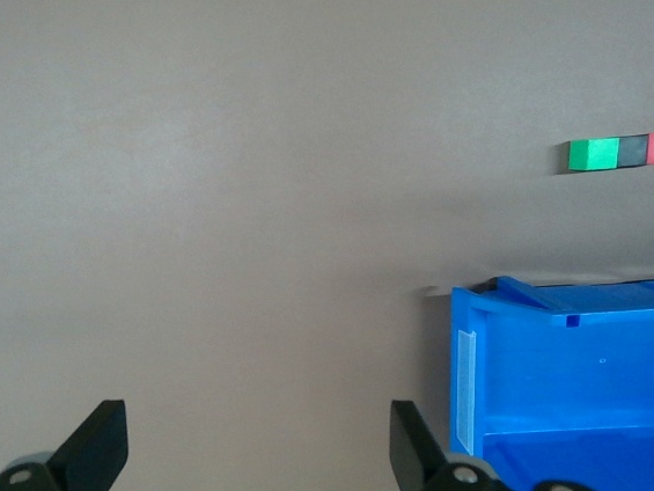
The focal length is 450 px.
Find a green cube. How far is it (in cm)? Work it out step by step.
Location: (593, 154)
Edge pixels: (593, 139), (593, 169)
Span in the image = 169 - 139 = 30 px
Actual span: about 3.4 cm
Depth = focal length * actual span / span in the image = 450 * 3.4 / 30 = 51.0 cm
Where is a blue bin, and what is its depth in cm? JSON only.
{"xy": [552, 363], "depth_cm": 59.3}
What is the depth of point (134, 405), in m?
0.62
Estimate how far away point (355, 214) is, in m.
0.56
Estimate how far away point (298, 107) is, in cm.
54.2
